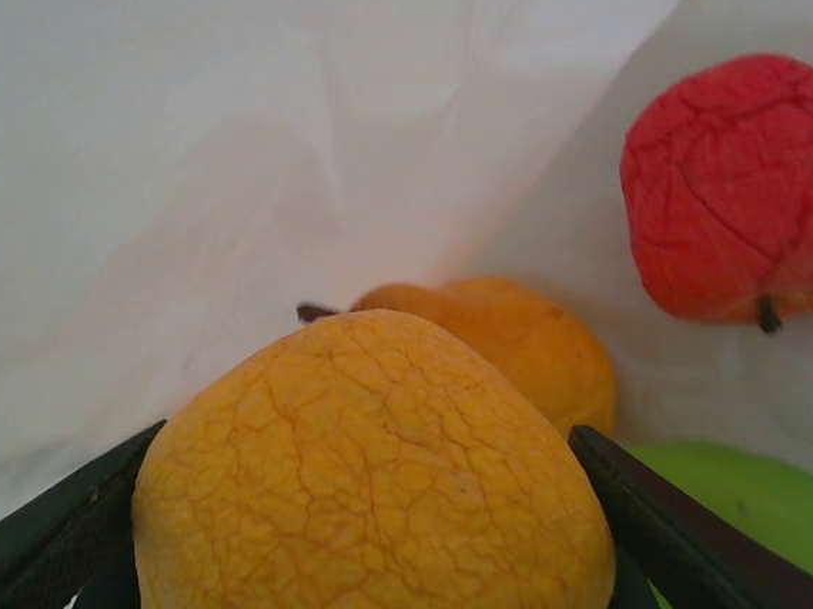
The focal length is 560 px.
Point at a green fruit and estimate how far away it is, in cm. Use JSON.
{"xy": [733, 495], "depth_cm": 10.9}
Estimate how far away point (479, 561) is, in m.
0.07
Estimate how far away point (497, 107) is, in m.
0.23
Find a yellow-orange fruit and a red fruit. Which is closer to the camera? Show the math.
Yellow-orange fruit: pixel (372, 474), depth ≈ 7.1 cm
Red fruit: pixel (729, 188), depth ≈ 12.2 cm
Depths: 7.1 < 12.2
Closer to the camera: yellow-orange fruit
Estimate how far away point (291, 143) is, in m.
0.31
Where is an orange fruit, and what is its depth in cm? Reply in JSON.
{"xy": [521, 344], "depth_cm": 15.5}
